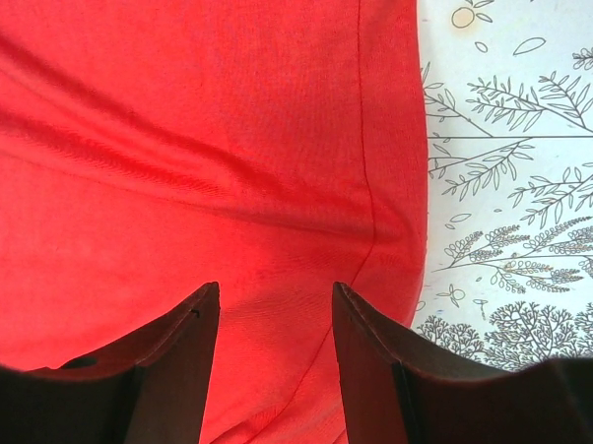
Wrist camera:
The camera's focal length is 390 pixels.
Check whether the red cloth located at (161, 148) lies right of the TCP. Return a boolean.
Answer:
false
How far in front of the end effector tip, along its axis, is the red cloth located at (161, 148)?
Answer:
90 mm
